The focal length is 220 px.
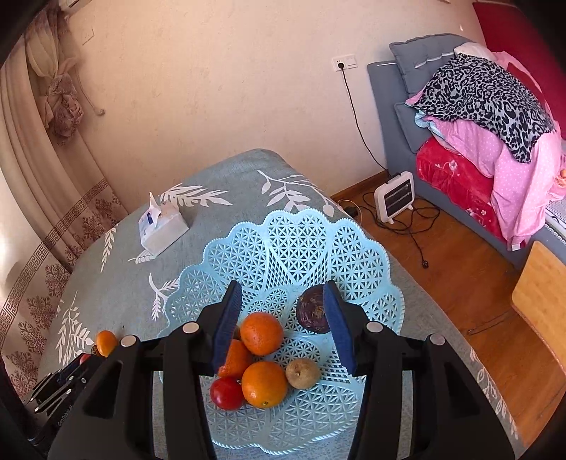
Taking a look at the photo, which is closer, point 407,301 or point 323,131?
point 407,301

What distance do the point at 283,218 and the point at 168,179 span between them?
108.5 centimetres

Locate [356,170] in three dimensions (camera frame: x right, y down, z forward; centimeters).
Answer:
(52.7, -42.7, 140.0)

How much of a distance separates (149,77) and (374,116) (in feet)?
4.521

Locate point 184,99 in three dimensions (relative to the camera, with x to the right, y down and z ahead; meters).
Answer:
(-0.487, -0.675, 0.878)

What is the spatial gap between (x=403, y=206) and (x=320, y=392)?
1302mm

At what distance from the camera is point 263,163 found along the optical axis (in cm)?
48.1

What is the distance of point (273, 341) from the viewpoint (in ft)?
0.523

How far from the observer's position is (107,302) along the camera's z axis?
318 millimetres

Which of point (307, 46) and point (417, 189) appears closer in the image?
point (307, 46)

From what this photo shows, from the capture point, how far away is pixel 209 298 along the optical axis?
0.223 m

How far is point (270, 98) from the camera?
1.007m

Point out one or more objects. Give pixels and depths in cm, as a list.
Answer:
- basket [294,244]: 22.6 cm
- small brown fruit [302,373]: 13.4 cm
- dark purple fruit [311,313]: 16.6 cm
- small heater [394,195]: 111.0 cm
- red tomato [226,393]: 12.7 cm

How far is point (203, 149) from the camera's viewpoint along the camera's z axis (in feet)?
3.445

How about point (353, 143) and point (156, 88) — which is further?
point (353, 143)

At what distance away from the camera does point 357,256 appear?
6.84 inches

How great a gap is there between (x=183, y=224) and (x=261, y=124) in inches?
35.42

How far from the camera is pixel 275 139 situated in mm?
1140
